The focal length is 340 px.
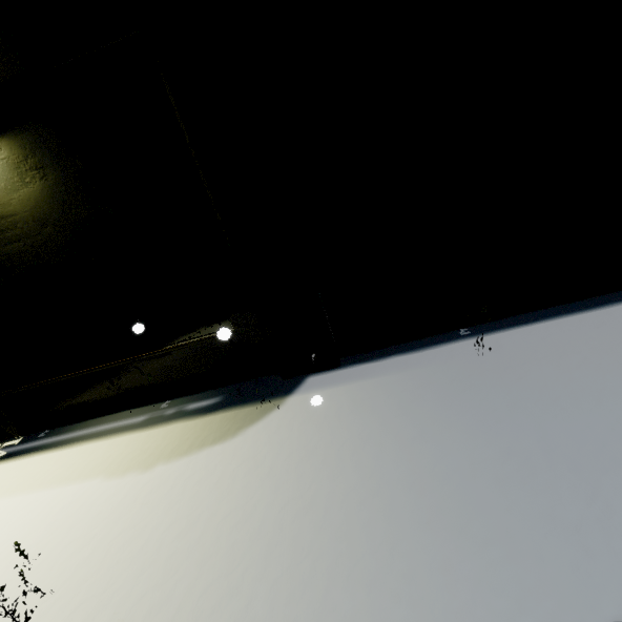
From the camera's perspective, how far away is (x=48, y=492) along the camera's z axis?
4.64 m

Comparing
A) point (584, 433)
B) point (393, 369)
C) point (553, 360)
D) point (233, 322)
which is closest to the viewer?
point (584, 433)

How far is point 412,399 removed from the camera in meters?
4.20

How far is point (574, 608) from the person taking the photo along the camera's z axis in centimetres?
214

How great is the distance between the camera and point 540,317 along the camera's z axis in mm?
4950

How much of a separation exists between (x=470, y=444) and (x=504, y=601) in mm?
1307

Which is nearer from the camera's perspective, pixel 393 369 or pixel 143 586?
pixel 143 586

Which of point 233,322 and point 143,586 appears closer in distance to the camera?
point 143,586

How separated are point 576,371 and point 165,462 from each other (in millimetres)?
5153

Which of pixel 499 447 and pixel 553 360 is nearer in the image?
pixel 499 447

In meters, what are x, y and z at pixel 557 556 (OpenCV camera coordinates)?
(1.72, 1.72, 2.40)

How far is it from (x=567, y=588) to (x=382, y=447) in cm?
173

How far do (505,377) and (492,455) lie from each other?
120 cm

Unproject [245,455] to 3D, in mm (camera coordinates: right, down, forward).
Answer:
(-818, 1800, 4166)

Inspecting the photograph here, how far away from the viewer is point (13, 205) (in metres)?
4.66

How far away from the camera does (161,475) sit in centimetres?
427

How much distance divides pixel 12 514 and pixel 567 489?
6454mm

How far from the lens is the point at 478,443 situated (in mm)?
3377

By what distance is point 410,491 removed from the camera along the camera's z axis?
3138 millimetres

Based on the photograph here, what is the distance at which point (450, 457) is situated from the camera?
10.9 feet

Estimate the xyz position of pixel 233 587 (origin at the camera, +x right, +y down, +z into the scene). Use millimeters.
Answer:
(-650, 2325, 2821)

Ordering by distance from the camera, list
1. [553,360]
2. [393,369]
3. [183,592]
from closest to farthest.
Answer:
[183,592] → [553,360] → [393,369]

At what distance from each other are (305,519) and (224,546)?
2.63 feet
